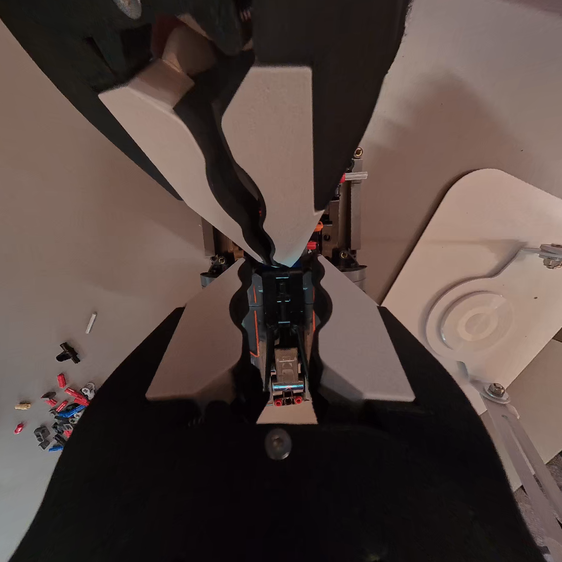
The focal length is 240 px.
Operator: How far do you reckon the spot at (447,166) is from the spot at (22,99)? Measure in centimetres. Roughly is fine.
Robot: 31
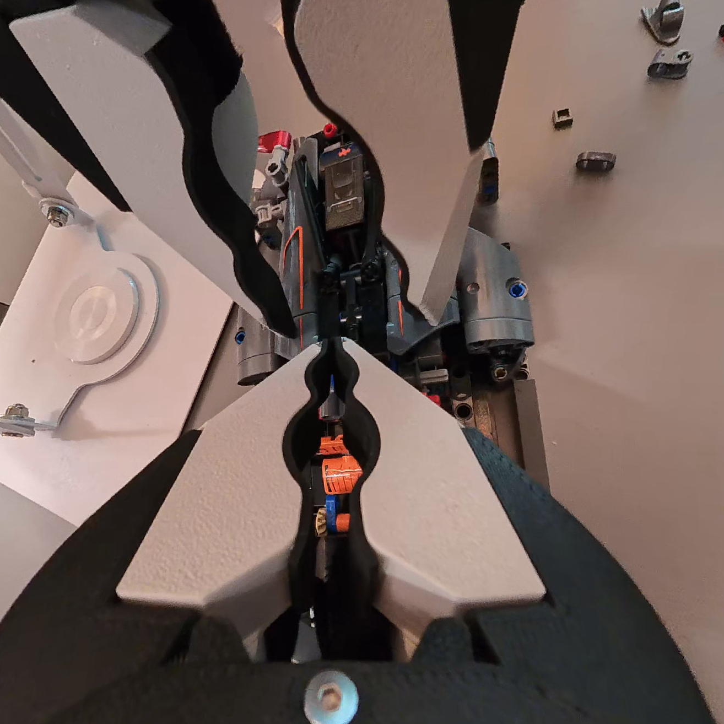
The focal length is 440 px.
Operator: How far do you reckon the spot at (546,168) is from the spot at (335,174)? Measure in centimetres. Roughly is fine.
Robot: 11
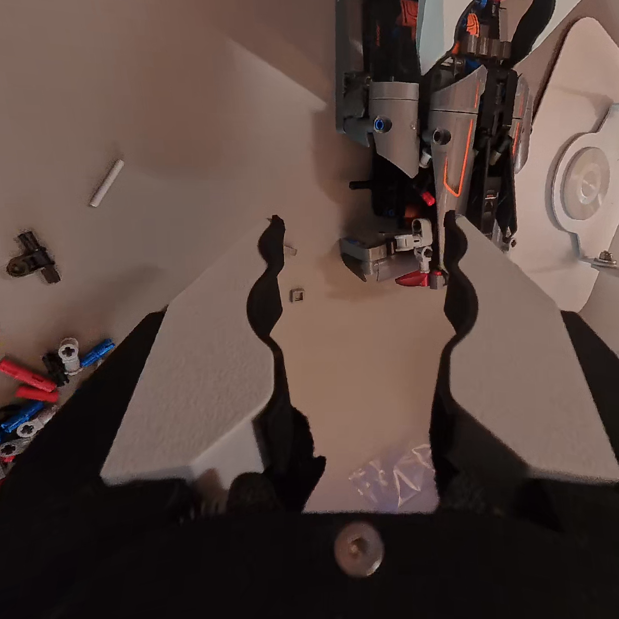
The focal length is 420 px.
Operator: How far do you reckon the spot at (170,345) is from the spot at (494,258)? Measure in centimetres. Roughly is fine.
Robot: 8
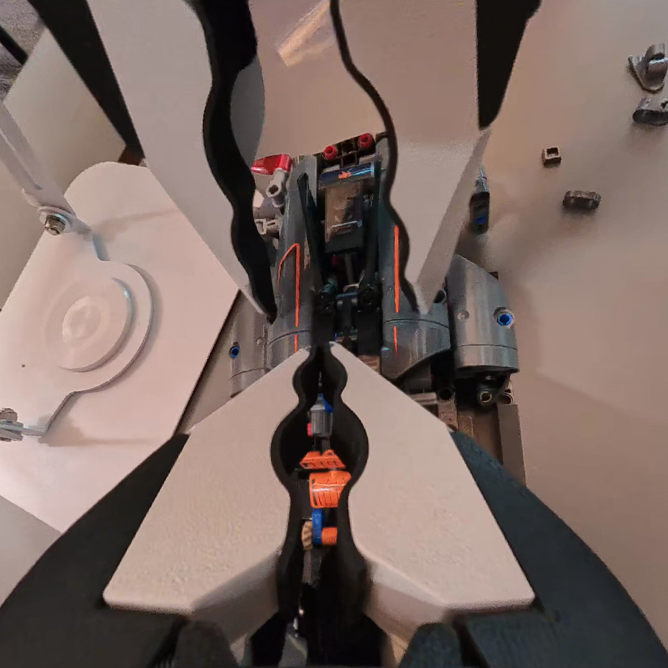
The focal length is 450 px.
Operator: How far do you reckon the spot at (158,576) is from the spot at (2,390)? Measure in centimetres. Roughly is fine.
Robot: 28
